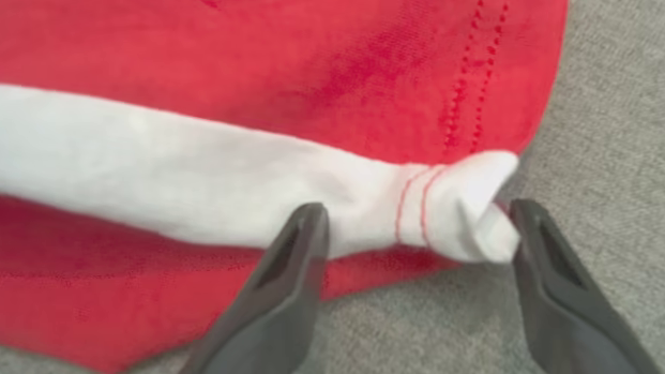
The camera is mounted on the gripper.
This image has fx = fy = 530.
Operator: How far away does pixel (x=84, y=299) sit from the point where this was shot? Measure in centimetres. Digits only.
Robot: 12.0
Operator: Please report the distance between the lens and pixel (x=266, y=228). Measure in centimetres. Digits only.
Robot: 10.8
Operator: Let me know whether pixel (x=622, y=80) is farther from the camera than 29cm. True or false?
Robot: False.
Operator: 8cm — is pixel (x=251, y=167) closer than that to the camera? True or false?
Robot: False.
Operator: Report the depth value at pixel (x=299, y=98). Measure in centimetres. Digits only.
Robot: 10.6
Operator: Not the pixel distance, the real one: how far is pixel (x=266, y=228) from pixel (x=299, y=98)? Measure in centimetres. Digits only.
Robot: 2.7
Operator: What's the as-the-crow-flies distance from pixel (x=622, y=80) to pixel (x=251, y=167)? Measure in centimetres. Digits only.
Robot: 9.8
